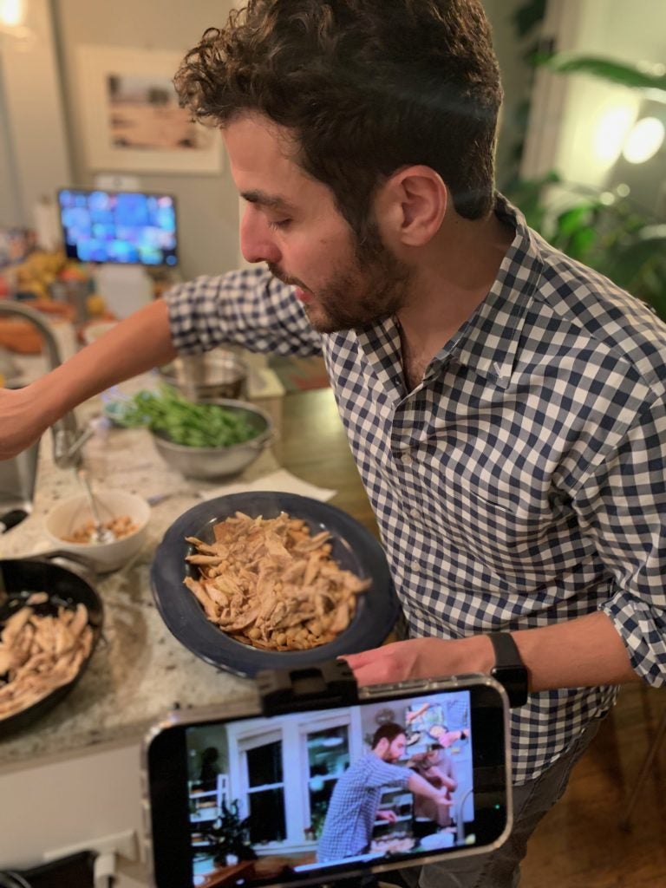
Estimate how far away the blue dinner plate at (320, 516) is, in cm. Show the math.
Edges: (151, 587), (395, 589)
Real size ≈ 20.5 cm
Size in pixels = √((395 − 151)² + (589 − 587)²) = 244 px
Focal length ≈ 640 px
Depth = focal length × real size ÷ size in pixels = 640 × 20.5 ÷ 244 = 53.8 cm
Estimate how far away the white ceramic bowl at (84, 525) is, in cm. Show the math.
Edges: (45, 522), (149, 522)
Real size ≈ 18.2 cm
Size in pixels = 149 − 45 = 104 px
Depth = focal length × real size ÷ size in pixels = 640 × 18.2 ÷ 104 = 112.0 cm
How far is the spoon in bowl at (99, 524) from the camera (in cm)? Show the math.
Edges: (84, 468), (97, 543)
Real size ≈ 13.3 cm
Size in pixels = √((97 − 84)² + (543 − 468)²) = 76 px
Depth = focal length × real size ÷ size in pixels = 640 × 13.3 ÷ 76 = 112.0 cm
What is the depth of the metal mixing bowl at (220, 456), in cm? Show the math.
Edges: (169, 467), (267, 417)
Real size ≈ 17.9 cm
Size in pixels = √((267 − 169)² + (467 − 417)²) = 110 px
Depth = focal length × real size ÷ size in pixels = 640 × 17.9 ÷ 110 = 104.1 cm
